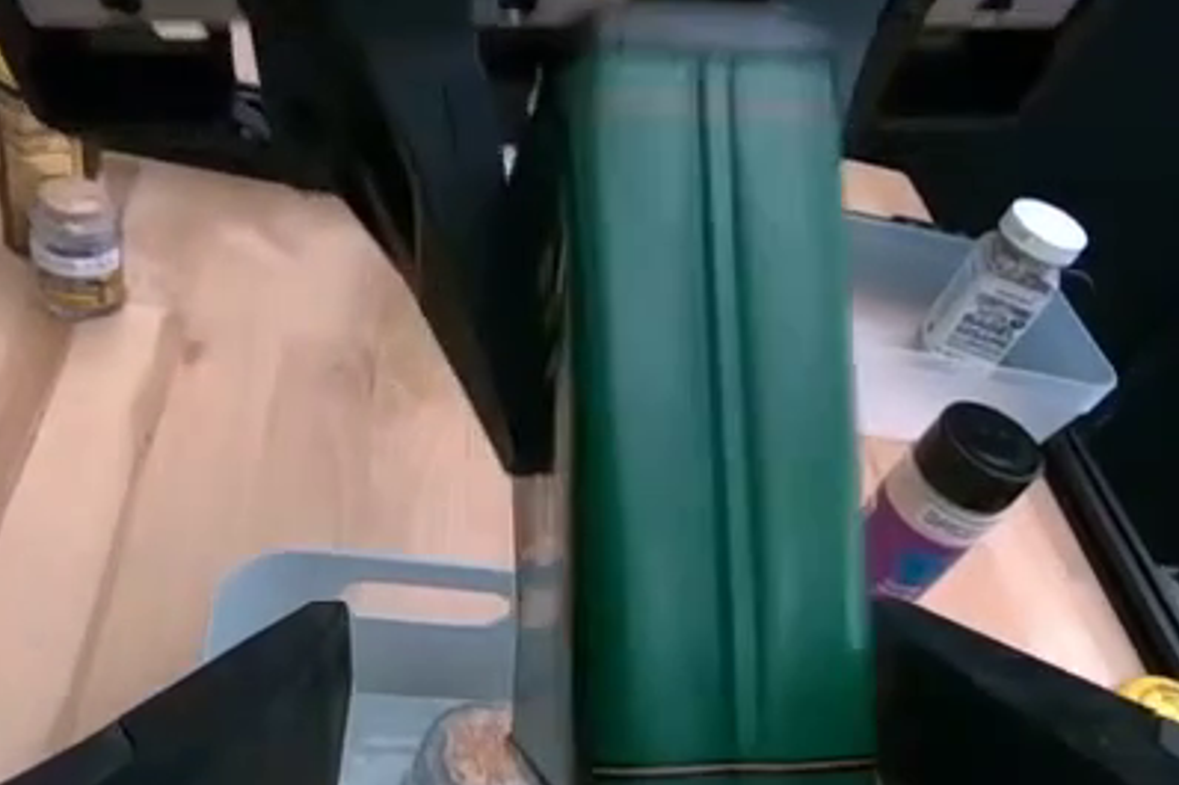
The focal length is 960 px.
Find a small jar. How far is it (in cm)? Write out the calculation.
Position in the image: (1002, 288)
Endpoints: (967, 260), (1037, 310)
Apparent size = sqrt((1037 - 967)**2 + (310 - 260)**2) = 86 px
Physical size ~ 4.8 cm
Depth = focal length * physical size / apparent size = 960 * 4.8 / 86 = 53.6 cm
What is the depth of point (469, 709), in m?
0.304
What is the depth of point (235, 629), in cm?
29.8
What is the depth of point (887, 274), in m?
0.598
